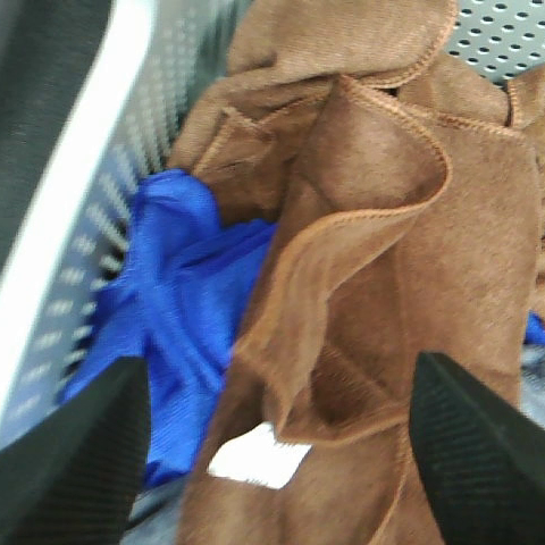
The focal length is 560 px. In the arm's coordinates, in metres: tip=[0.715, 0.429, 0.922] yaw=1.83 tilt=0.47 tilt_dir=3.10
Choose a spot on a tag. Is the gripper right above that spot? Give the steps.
Tag: pixel (258, 461)
Going straight down, the gripper lands at: (258, 375)
Offset right in the image ≈ 0.008 m
Offset up in the image ≈ -0.036 m
Image right, in the arm's axes = (cos(yaw), sin(yaw)) = (cos(1.83), sin(1.83)) = (-0.256, 0.967)
Image up, in the arm's axes = (-sin(yaw), cos(yaw)) = (-0.967, -0.256)
Move = offset right × image right + offset up × image up = 0.008 × (-0.256, 0.967) + (-0.036) × (-0.967, -0.256) = (0.033, 0.017) m
New position = tip + move = (0.715, 0.429) + (0.033, 0.017) = (0.748, 0.446) m
Length of the move = √(0.033² + 0.017²) = 0.037 m
Lined up (within 0.02 m)? 0.037 ≥ 0.02, so no
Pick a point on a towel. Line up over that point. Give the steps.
Towel: pixel (394, 260)
Going straight down, the gripper lands at: (258, 375)
Offset right in the image ≈ 0.076 m
Offset up in the image ≈ 0.039 m
Image right, in the arm's axes = (cos(yaw), sin(yaw)) = (cos(1.83), sin(1.83)) = (-0.256, 0.967)
Image up, in the arm's axes = (-sin(yaw), cos(yaw)) = (-0.967, -0.256)
Move = offset right × image right + offset up × image up = 0.076 × (-0.256, 0.967) + 0.039 × (-0.967, -0.256) = (-0.057, 0.064) m
New position = tip + move = (0.715, 0.429) + (-0.057, 0.064) = (0.658, 0.493) m
Length of the move = √((-0.057)² + 0.064²) = 0.086 m
Lined up already (within 0.02 m)? 0.086 ≥ 0.02, so no
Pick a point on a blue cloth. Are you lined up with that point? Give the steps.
Blue cloth: pixel (178, 307)
Going straight down, the gripper lands at: (258, 375)
Offset right in the image ≈ -0.022 m
Offset up in the image ≈ 0.016 m
Image right, in the arm's axes = (cos(yaw), sin(yaw)) = (cos(1.83), sin(1.83)) = (-0.256, 0.967)
Image up, in the arm's axes = (-sin(yaw), cos(yaw)) = (-0.967, -0.256)
Move = offset right × image right + offset up × image up = -0.022 × (-0.256, 0.967) + 0.016 × (-0.967, -0.256) = (-0.010, -0.025) m
New position = tip + move = (0.715, 0.429) + (-0.010, -0.025) = (0.705, 0.404) m
Length of the move = √((-0.010)² + (-0.025)²) = 0.027 m
Lined up (within 0.02 m)? 0.027 ≥ 0.02, so no
